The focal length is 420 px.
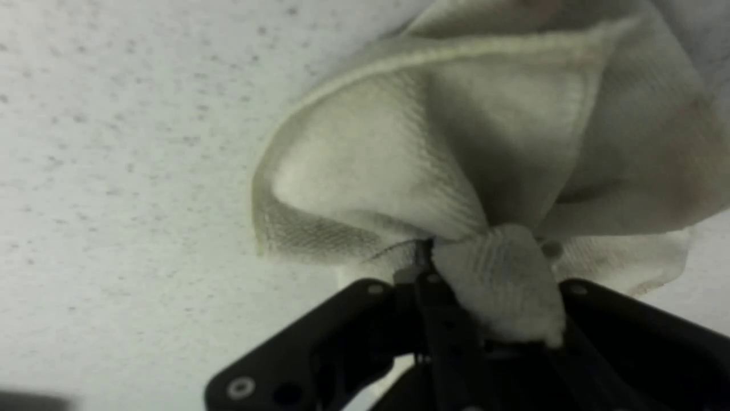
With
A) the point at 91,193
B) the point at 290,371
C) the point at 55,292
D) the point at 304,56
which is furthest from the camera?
the point at 55,292

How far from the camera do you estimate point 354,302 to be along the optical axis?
11.4 centimetres

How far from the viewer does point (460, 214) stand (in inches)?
4.97

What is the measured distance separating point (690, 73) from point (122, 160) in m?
0.181

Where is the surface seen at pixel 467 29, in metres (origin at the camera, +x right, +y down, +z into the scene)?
(0.027, -0.048, 0.113)

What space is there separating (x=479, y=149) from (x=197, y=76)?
0.088m

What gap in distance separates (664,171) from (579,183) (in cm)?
3.0

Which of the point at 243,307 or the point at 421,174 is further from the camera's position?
the point at 243,307

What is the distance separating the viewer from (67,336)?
21.8 centimetres

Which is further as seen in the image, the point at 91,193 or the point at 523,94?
the point at 91,193

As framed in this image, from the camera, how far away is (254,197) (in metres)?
0.149

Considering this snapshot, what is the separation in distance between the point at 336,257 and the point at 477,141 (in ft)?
0.230

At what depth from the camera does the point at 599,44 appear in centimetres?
11.7

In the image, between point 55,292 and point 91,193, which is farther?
point 55,292

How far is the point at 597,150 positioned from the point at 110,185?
169mm

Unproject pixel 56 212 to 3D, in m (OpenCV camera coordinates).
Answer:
(-0.113, 0.002, 0.153)

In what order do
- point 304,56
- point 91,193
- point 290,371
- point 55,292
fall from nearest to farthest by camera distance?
point 290,371, point 304,56, point 91,193, point 55,292

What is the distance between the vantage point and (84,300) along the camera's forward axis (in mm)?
195

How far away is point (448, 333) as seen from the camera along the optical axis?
9.4 cm

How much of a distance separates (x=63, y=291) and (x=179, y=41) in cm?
14.3

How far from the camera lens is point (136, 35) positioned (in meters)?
0.110

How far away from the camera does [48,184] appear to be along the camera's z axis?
0.144 meters

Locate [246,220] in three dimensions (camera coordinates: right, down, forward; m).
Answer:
(-0.046, 0.005, 0.160)
